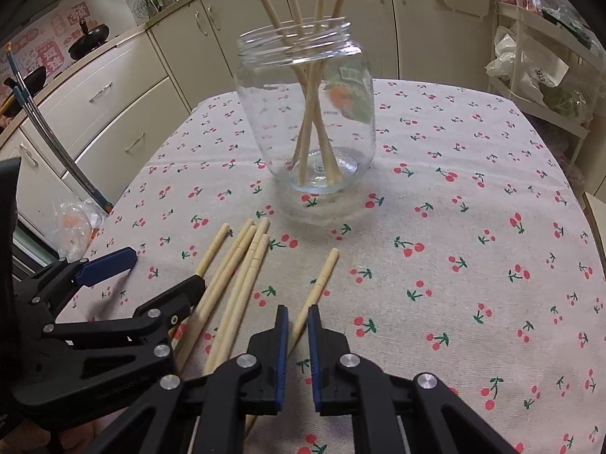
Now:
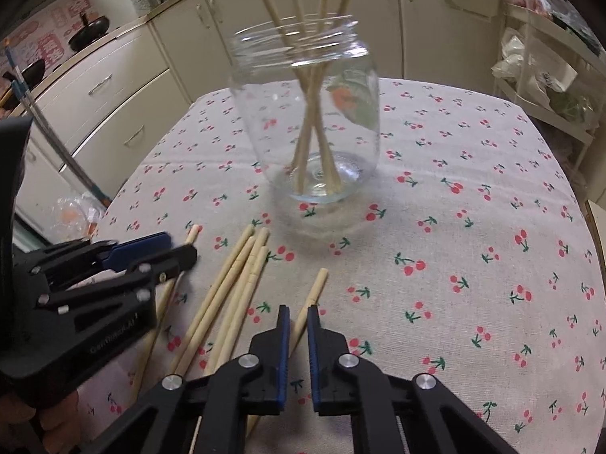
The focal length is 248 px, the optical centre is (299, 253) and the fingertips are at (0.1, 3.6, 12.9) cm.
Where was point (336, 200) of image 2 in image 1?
[336, 191]
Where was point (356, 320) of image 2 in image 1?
[360, 299]
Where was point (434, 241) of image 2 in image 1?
[431, 224]
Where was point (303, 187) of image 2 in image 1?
[304, 179]
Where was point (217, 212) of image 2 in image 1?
[223, 206]
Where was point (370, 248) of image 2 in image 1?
[370, 232]
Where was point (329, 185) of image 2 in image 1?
[330, 176]
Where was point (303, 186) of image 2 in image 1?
[304, 179]
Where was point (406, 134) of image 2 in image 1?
[402, 130]
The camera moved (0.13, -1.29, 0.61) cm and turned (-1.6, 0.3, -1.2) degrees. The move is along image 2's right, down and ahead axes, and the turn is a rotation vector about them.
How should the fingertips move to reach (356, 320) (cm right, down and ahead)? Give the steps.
Match in image 1: (360, 299)
Lens distortion: too large to triangulate
Depth by eye ≈ 12.3 cm
Right of the camera ≈ 3.0 cm
Down from the camera ≈ 3.5 cm
Offset = (right, down, depth) - fingertips = (3.0, 3.5, 12.3) - (0.1, 3.6, 12.9) = (2.9, -0.1, -0.6) cm
Would the fingertips close on that exact spot? maybe
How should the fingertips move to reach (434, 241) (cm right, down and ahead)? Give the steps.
Match in image 1: (431, 224)
Lens distortion: noticeable, but triangulation still works here
Without the rotation = (431, 224) rotated by (1.6, -0.3, 1.2) degrees = (430, 220)
Disparity in y = 220 - 241 = -21 px
Pixels from centre = 220 - 253 = -33 px
Depth = (focal length * move down - pixels from centre * move ahead) / disparity = (248 * (-1.29) - (-33) * 0.61) / (-21) = (-319.92 - (-20.13)) / (-21) = -299.79 / (-21) = 14.3 cm
Right of the camera ≈ 8.8 cm
Down from the camera ≈ -0.8 cm
Offset = (right, down, depth) - fingertips = (8.8, -0.8, 14.3) - (0.1, 3.6, 12.9) = (8.7, -4.4, 1.4) cm
Would the fingertips close on that exact spot? no
